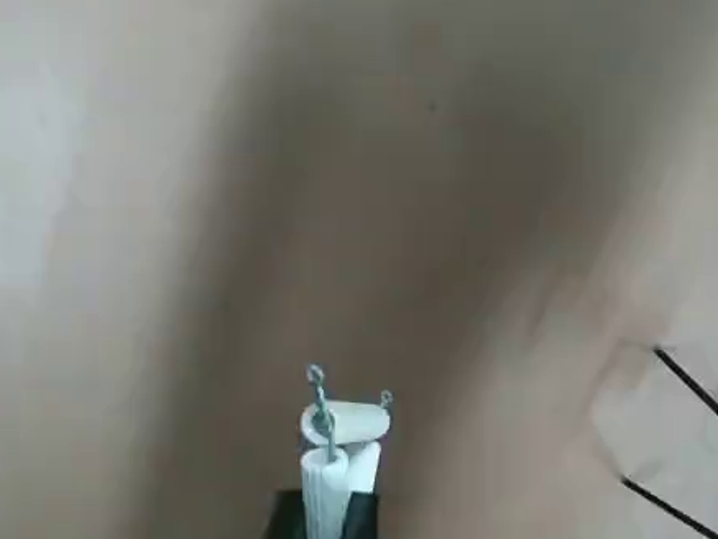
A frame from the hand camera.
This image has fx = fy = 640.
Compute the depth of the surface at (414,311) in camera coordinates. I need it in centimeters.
Roughly 42.8cm
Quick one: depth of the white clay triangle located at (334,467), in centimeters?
Roughly 14.0cm
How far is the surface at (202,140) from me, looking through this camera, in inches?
Roughly 14.6in
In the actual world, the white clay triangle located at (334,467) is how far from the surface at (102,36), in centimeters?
Roughly 29.7cm
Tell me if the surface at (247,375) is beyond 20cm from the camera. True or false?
True
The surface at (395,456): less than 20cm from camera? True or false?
False
